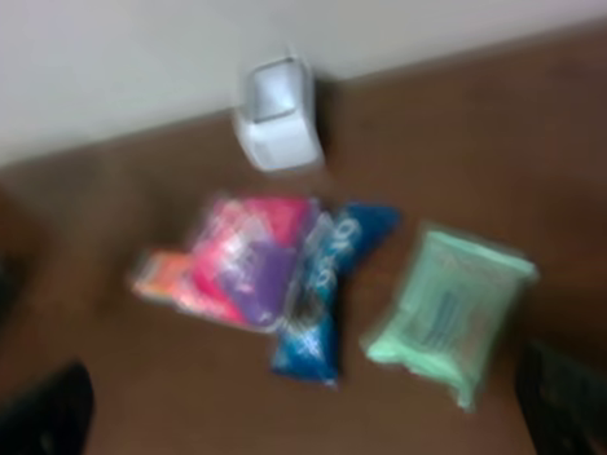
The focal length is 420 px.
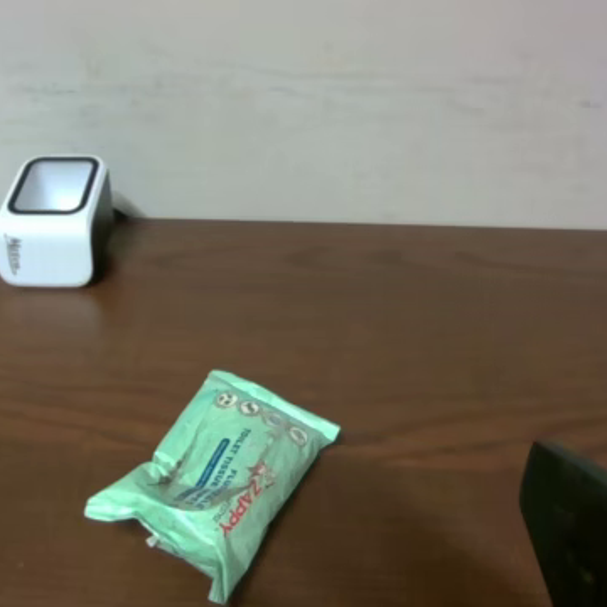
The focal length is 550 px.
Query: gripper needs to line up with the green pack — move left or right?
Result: Left
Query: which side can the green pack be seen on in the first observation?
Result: Right
